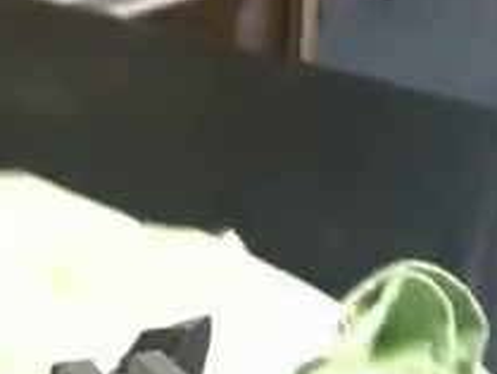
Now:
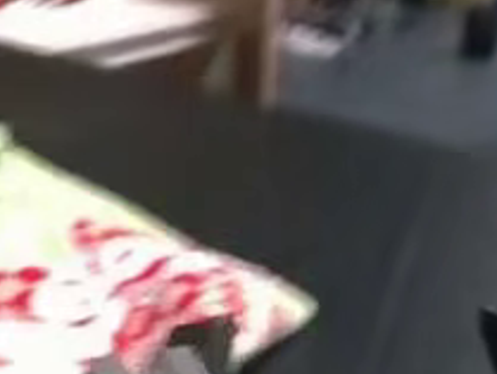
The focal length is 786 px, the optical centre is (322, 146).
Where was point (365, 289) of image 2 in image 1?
hidden
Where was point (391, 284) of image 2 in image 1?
hidden
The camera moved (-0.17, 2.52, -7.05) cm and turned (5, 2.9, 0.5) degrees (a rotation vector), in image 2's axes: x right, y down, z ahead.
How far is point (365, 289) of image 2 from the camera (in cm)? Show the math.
Match in image 1: hidden, so can't triangulate
Depth by eye: about 36.6 cm
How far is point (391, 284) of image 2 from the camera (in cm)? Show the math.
Match in image 1: hidden, so can't triangulate
Depth by eye: about 37.1 cm
